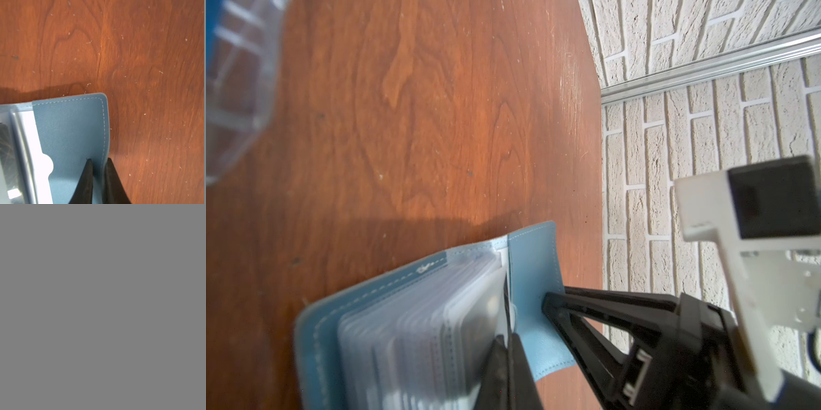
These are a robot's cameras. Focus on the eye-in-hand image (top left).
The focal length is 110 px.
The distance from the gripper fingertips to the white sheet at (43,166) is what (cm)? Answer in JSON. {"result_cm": 4.9}
